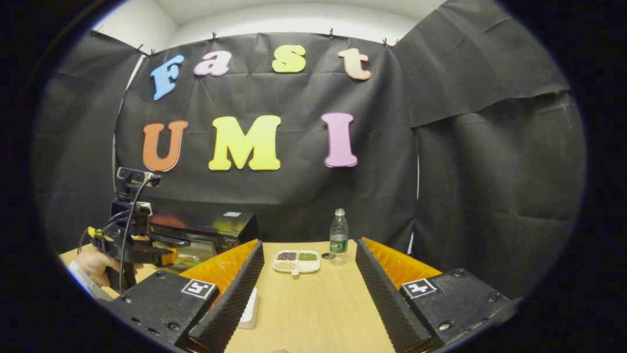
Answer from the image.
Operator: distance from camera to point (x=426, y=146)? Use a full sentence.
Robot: In this image, the depth of point (x=426, y=146) is roughly 839 millimeters.
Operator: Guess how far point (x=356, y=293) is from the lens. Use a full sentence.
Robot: The estimated depth of point (x=356, y=293) from the camera is 397 millimeters.
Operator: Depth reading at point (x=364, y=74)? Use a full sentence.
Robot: Point (x=364, y=74) lies at roughly 906 millimeters from the camera.
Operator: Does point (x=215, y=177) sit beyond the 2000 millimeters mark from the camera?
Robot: No.
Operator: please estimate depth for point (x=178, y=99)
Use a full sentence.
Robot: Point (x=178, y=99) lies at roughly 741 millimeters from the camera.
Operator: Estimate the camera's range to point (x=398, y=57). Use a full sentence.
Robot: The range from the camera to point (x=398, y=57) is 921 millimeters.
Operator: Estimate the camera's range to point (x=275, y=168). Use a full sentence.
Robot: The distance from the camera to point (x=275, y=168) is 861 millimeters.
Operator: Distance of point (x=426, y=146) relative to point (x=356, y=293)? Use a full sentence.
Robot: Measured point to point, point (x=356, y=293) and point (x=426, y=146) are 842 millimeters apart.
